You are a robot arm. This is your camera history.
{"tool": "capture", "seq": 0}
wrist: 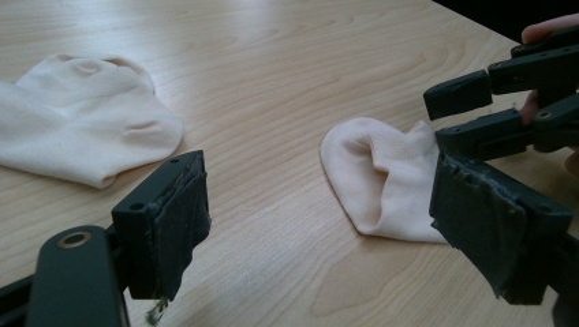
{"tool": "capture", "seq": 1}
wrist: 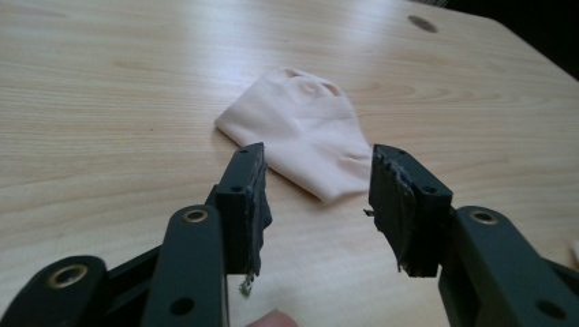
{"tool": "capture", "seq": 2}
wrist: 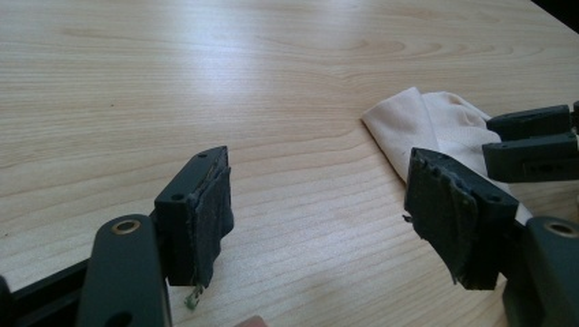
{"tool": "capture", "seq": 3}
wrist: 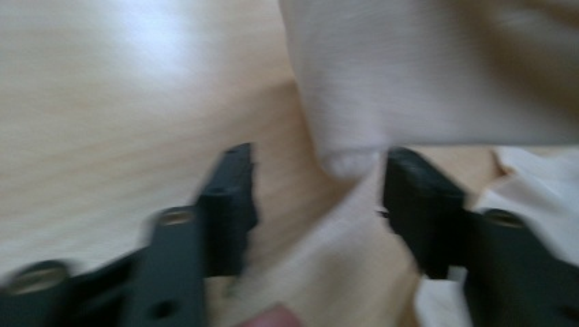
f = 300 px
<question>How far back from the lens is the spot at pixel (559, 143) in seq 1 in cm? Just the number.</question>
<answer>30.4</answer>
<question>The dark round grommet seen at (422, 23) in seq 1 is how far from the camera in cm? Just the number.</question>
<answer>43.7</answer>
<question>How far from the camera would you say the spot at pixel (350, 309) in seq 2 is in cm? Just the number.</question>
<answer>11.2</answer>
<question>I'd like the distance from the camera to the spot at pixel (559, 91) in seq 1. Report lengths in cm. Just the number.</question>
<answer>41.1</answer>
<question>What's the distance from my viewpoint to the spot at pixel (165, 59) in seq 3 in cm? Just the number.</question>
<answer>15.3</answer>
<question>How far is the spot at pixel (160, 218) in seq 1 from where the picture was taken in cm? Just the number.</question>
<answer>13.2</answer>
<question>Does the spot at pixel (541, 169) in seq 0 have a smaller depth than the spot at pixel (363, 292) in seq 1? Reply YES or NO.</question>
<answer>NO.</answer>
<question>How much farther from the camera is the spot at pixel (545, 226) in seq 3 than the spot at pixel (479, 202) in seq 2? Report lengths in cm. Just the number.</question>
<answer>8.6</answer>
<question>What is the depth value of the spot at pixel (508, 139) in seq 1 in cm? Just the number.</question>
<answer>27.8</answer>
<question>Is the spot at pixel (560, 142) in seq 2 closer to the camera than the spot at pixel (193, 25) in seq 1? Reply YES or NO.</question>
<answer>YES.</answer>
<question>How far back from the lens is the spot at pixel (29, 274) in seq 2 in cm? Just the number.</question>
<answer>9.2</answer>
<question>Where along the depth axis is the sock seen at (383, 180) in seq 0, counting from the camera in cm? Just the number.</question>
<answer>17.8</answer>
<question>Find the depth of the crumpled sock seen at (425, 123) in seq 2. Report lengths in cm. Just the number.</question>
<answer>17.1</answer>
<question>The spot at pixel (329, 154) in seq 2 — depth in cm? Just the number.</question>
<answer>16.0</answer>
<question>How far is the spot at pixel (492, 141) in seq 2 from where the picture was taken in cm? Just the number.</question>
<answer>18.5</answer>
